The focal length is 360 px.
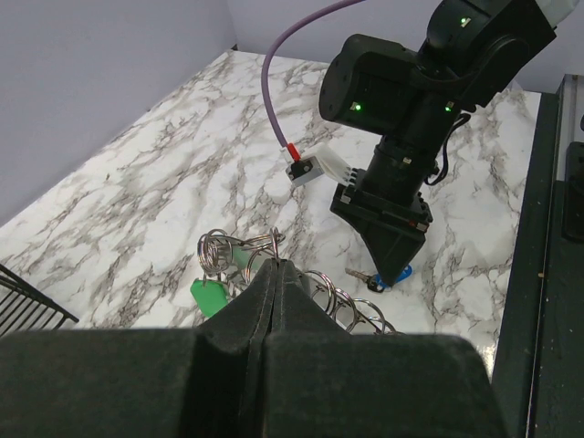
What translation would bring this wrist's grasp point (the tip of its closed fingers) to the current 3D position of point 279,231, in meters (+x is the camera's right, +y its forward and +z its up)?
(-0.014, 0.347, 0.008)

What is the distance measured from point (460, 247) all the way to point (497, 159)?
0.192 meters

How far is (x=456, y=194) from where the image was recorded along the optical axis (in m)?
0.506

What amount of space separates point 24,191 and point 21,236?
88 mm

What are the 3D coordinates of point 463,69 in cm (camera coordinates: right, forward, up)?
(13.1, 27.4, 11.9)

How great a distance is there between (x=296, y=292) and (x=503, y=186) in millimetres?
505

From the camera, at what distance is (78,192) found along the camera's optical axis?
1.957 feet

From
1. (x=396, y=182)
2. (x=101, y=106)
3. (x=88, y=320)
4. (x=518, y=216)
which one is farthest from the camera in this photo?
(x=101, y=106)

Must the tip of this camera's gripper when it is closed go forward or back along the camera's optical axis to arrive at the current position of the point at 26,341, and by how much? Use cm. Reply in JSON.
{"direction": "back", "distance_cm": 11.6}

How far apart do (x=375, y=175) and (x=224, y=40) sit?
2.428ft

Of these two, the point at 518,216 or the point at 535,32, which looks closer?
the point at 535,32

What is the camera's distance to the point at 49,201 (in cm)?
59.2

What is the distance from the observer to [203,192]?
1.851 feet

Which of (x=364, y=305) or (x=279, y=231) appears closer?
(x=364, y=305)

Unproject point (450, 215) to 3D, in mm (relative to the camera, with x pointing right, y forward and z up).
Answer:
(212, 483, 10)

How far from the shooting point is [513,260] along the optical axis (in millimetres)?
432

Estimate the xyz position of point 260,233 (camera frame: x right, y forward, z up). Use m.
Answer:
(-0.047, 0.497, -0.014)

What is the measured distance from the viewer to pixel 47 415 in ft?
0.096

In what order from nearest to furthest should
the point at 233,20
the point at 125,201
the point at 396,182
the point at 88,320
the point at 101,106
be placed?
the point at 396,182, the point at 88,320, the point at 125,201, the point at 101,106, the point at 233,20

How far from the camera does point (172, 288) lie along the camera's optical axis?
17.84 inches

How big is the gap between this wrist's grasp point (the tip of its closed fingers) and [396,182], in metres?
0.226

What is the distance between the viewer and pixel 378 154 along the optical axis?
1.138 feet

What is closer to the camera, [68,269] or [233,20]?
[68,269]

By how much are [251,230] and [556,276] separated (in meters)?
0.380

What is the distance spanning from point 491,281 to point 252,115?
50.3cm

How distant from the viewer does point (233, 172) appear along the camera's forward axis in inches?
23.23

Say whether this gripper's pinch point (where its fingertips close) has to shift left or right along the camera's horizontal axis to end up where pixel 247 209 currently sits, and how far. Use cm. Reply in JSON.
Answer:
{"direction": "left", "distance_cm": 6.3}
